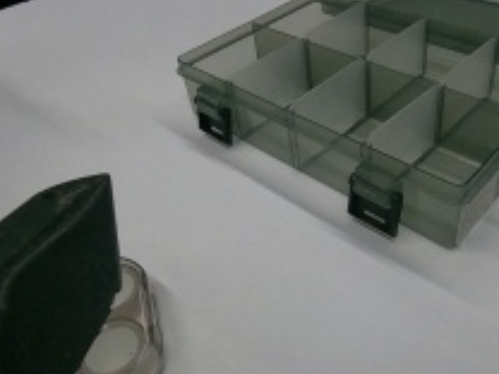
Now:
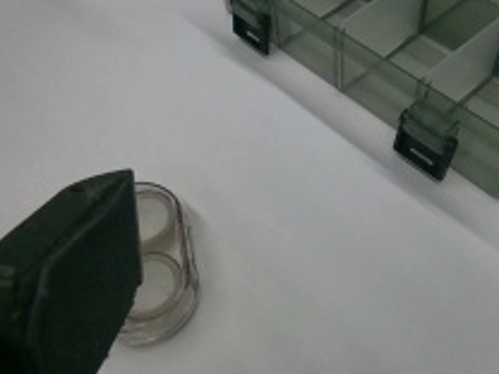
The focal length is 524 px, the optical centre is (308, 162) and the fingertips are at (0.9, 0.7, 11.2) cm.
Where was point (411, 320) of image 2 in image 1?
[375, 366]
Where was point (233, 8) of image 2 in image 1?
[198, 106]
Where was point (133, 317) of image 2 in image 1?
out of view
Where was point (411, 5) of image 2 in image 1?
[356, 92]
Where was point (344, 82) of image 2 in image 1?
[301, 161]
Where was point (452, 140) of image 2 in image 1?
[397, 194]
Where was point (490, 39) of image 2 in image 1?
[424, 109]
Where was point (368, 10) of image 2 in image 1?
[314, 93]
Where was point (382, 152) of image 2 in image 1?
[338, 217]
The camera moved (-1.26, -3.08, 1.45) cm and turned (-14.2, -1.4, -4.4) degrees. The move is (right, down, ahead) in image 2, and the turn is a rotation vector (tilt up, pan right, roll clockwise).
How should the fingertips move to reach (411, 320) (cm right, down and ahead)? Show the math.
In image 1: (375, 366)
Lens distortion: small
Corrected for the turn = (375, 366) rotated by (14.2, 1.4, 4.4) degrees = (373, 232)
Parallax in y = 232 - 320 = -88 px
Pixels from centre = 232 - 162 = 70 px
Depth = (focal length × move down - pixels from centre × move ahead) / parallax = (524 × (-3.08) - 70 × 1.45) / (-88) = (-1613.92 - 101.5) / (-88) = -1715.42 / (-88) = 19.5 cm
Right of the camera = (x - centre x) × depth / focal length = (411 - 308) × 19.5 / 524 = 3.8 cm
Down from the camera = (y - centre y) × depth / focal length = (320 - 162) × 19.5 / 524 = 5.9 cm
From the fingertips = (right, down, depth) - fingertips = (3.8, 5.9, 19.5) - (0.9, 0.7, 11.2) = (2.9, 5.2, 8.3) cm
Would the fingertips close on that exact spot? no
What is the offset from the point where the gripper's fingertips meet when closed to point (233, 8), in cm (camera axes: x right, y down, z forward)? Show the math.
In image 1: (198, 106)
Lens distortion: small
Corrected for the turn = (198, 106) rotated by (14.2, 1.4, 4.4) degrees = (215, -40)
Parallax in y = -40 - 8 = -48 px
Pixels from centre = -40 - 162 = -202 px
Depth = (focal length × move down - pixels from centre × move ahead) / parallax = (524 × (-3.08) - (-202) × 1.45) / (-48) = (-1613.92 - (-292.9)) / (-48) = -1321.02 / (-48) = 27.5 cm
Right of the camera = (x - centre x) × depth / focal length = (233 - 308) × 27.5 / 524 = -3.9 cm
Down from the camera = (y - centre y) × depth / focal length = (8 - 162) × 27.5 / 524 = -8.1 cm
From the fingertips = (right, down, depth) - fingertips = (-3.9, -8.1, 27.5) - (0.9, 0.7, 11.2) = (-4.8, -8.8, 16.3) cm
Would the fingertips close on that exact spot? no
